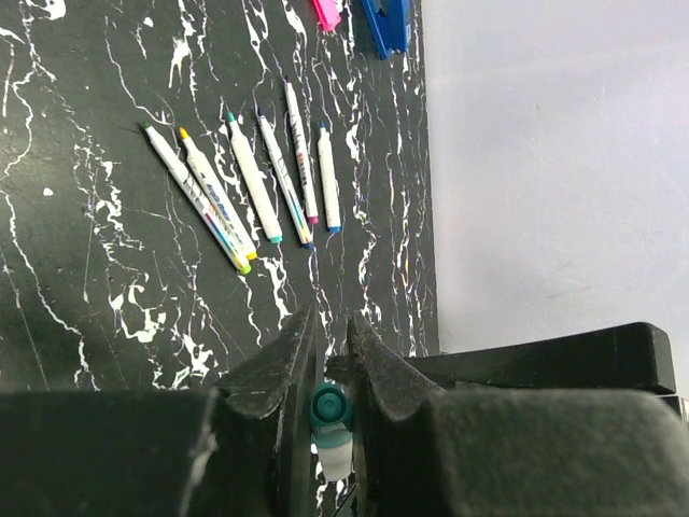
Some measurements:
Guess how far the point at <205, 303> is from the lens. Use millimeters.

314 mm

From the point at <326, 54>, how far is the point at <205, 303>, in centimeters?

27.8 cm

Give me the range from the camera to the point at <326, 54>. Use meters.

0.424 m

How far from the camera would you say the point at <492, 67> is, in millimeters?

628 mm

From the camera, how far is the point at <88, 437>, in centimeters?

3.2 cm

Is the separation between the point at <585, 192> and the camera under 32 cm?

no

